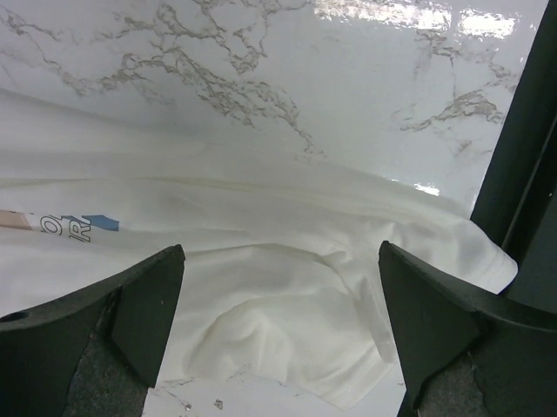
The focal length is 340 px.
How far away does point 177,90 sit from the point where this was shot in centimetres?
roughly 17.5 cm
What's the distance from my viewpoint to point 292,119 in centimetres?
roughly 17.9 cm
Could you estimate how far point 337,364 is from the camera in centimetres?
roughly 24.5 cm
